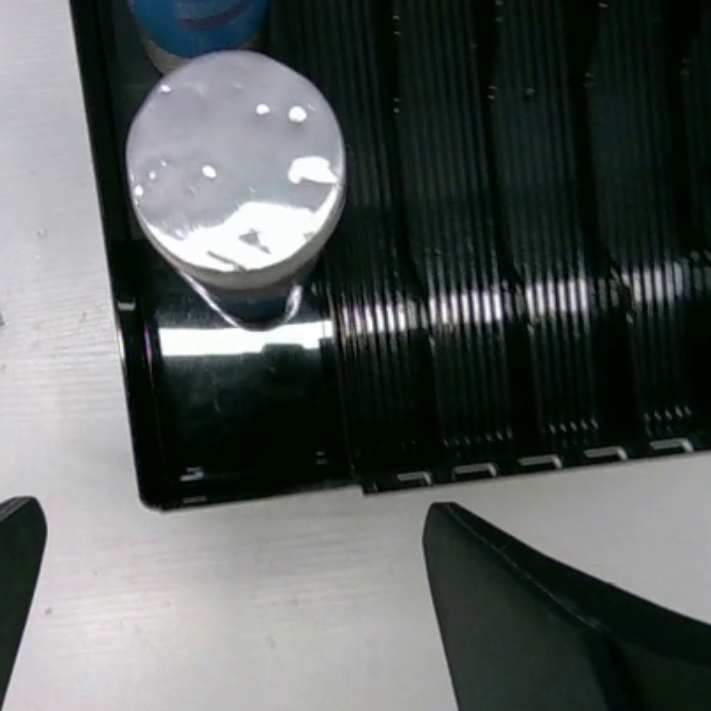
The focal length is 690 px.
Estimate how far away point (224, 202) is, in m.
0.17
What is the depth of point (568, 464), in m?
0.28
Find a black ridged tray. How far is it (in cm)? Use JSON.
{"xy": [549, 265], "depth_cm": 31.3}
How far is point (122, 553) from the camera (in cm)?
34.2
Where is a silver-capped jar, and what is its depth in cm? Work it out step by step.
Location: (237, 168)
Edges: (153, 86), (320, 253)
Span in the image = sqrt((320 - 153)^2 + (253 - 86)^2) = 236 px
Real span ≈ 5.7 cm
Depth = focal length * real span / span in the image = 690 * 5.7 / 236 = 16.7 cm
